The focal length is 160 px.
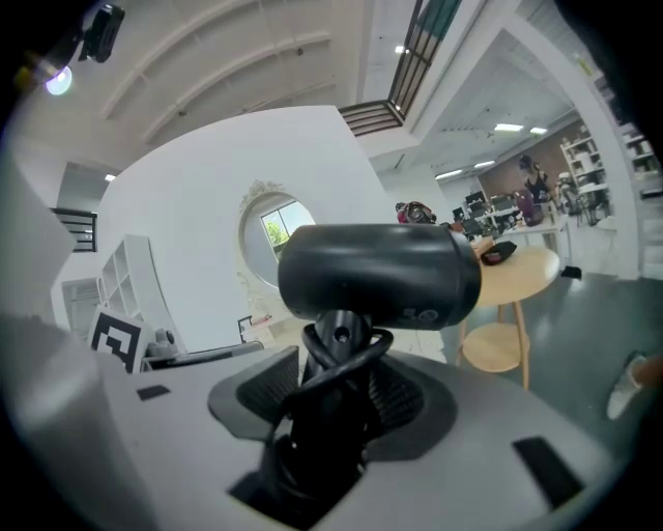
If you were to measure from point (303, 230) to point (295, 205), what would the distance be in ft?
2.724

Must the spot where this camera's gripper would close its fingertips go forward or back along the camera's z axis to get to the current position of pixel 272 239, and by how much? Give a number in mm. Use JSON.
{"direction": "forward", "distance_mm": 758}

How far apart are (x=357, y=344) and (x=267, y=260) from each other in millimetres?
874

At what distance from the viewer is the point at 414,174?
365.5 centimetres

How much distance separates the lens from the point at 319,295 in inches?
3.84

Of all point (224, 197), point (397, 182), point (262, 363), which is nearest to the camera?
point (262, 363)

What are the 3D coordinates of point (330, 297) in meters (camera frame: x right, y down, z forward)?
(-0.001, 0.019, 0.097)

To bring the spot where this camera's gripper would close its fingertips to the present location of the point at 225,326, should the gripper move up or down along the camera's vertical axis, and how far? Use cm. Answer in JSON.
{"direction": "down", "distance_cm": 32.8}

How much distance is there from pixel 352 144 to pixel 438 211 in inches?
159.16

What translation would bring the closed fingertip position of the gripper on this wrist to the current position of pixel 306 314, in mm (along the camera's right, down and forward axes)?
(-12, -19, 1)

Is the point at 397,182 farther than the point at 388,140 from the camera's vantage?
Yes

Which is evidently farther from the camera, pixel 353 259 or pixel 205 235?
pixel 205 235

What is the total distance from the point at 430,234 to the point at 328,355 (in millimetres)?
96

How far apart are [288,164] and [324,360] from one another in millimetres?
1007

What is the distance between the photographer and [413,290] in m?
0.082

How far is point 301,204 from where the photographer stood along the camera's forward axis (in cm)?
83.3

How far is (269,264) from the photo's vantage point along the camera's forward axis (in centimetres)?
86.6

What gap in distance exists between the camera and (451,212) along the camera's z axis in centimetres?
374.4

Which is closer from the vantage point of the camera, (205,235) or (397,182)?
(205,235)

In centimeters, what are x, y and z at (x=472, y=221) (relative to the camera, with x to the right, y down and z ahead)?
(374.6, -121.5, 327.4)

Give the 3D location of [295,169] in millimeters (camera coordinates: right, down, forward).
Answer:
(-214, -564, 812)

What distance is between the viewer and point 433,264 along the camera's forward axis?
0.259 feet

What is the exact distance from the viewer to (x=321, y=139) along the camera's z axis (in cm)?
82.4

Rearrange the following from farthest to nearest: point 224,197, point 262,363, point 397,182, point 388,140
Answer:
1. point 397,182
2. point 388,140
3. point 224,197
4. point 262,363

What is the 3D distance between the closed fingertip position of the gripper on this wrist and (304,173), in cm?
93.8

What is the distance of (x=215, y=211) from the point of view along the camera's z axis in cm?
78.4

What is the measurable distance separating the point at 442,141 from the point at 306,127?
11.445ft
